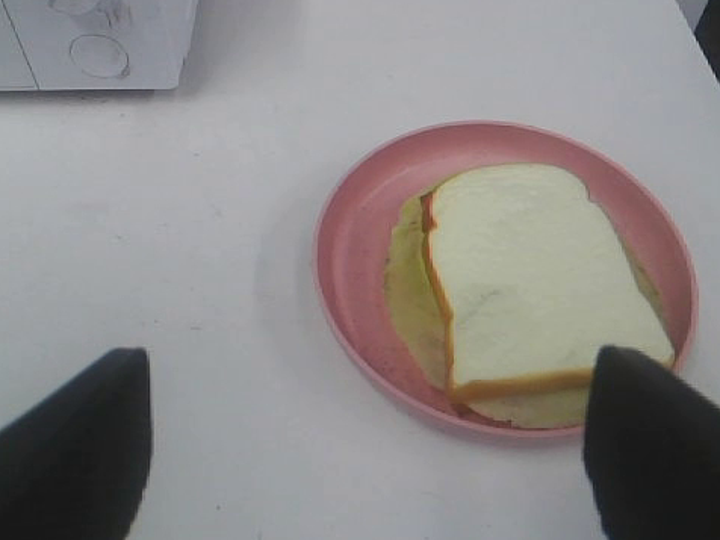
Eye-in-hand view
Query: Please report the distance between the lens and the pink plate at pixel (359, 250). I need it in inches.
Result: 17.4 inches
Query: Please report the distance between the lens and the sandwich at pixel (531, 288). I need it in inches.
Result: 15.0 inches
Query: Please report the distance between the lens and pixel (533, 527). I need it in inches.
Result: 13.9 inches
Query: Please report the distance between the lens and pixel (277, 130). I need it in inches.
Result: 19.8 inches
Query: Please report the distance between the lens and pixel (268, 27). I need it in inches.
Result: 22.4 inches
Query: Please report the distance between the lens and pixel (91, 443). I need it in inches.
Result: 3.8 inches
